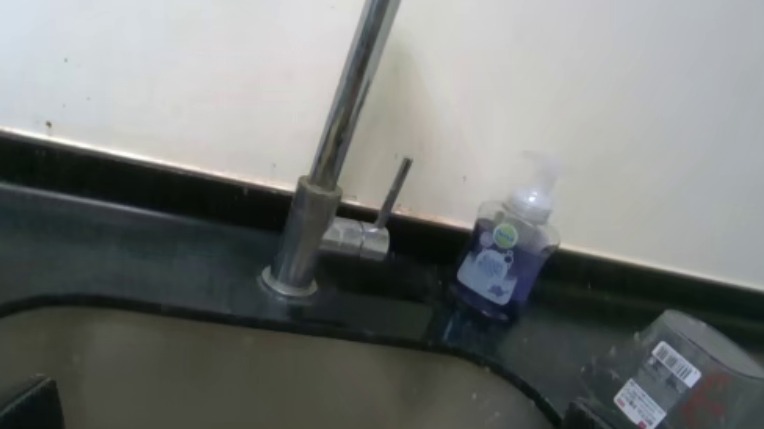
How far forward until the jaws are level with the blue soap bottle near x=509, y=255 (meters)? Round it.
0.34 m

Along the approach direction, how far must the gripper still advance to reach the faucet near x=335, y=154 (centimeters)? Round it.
29 cm

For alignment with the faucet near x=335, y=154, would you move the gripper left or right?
right

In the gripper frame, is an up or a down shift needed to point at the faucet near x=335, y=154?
down

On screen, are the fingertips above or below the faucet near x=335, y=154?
below

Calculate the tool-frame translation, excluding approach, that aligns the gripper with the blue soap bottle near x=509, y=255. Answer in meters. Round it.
0.18 m to the right and 0.17 m down

